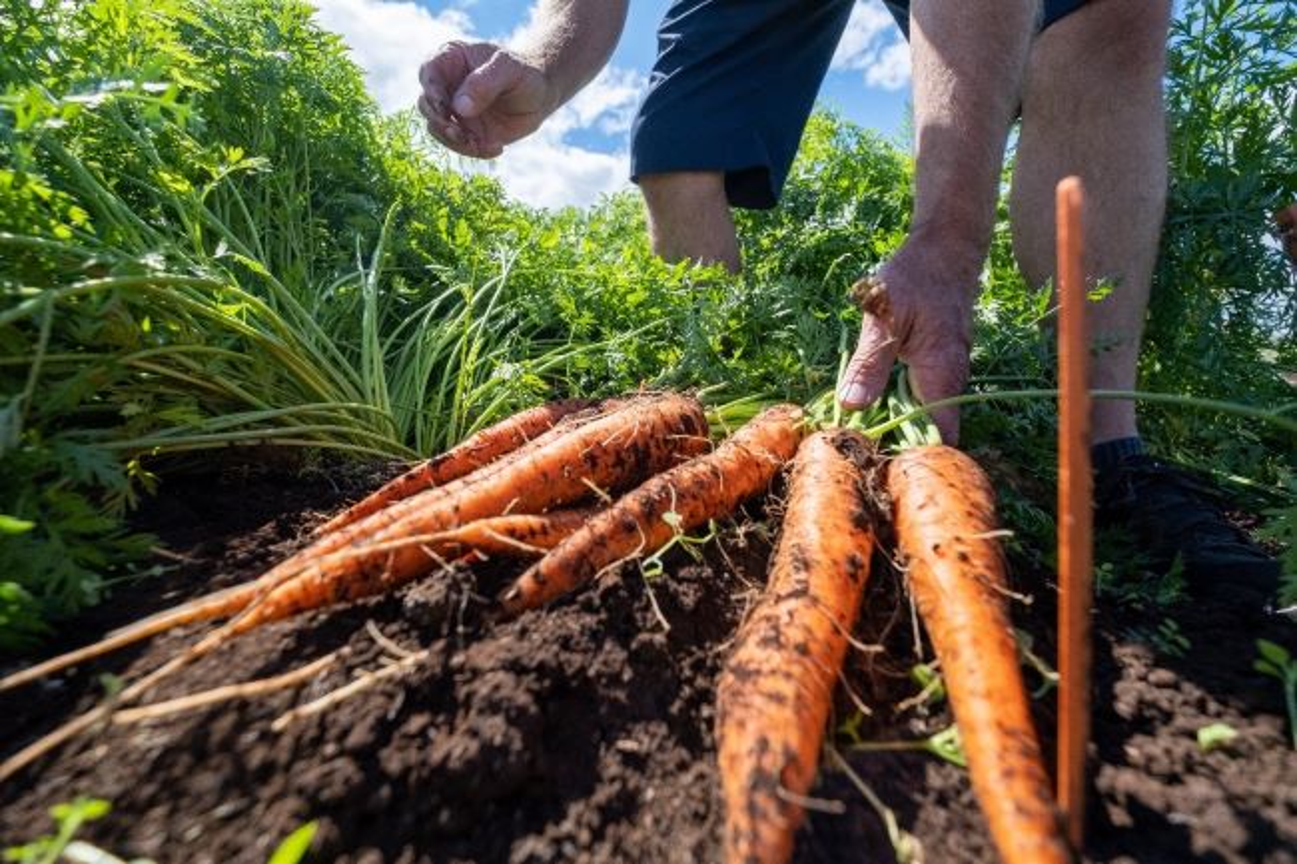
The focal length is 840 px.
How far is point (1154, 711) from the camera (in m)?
0.523
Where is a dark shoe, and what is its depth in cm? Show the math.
Position in the image: (1180, 523)
Endpoints: (1098, 471), (1274, 585)
Size in pixels = √((1274 − 1098)² + (585 − 471)²) = 210 px
Physical size ≈ 18.1 cm
Distance from the camera = focal length × physical size / size in pixels = 840 × 18.1 / 210 = 72.4 cm
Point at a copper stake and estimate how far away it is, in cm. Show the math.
Position in the image: (1070, 513)
Endpoints: (1070, 178), (1076, 843)
Size in pixels = √((1076 − 1070)² + (843 − 178)²) = 665 px
Physical size ≈ 27.7 cm
Distance from the camera = focal length × physical size / size in pixels = 840 × 27.7 / 665 = 35.0 cm
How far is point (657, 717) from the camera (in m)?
0.518
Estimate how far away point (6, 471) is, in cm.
54.5
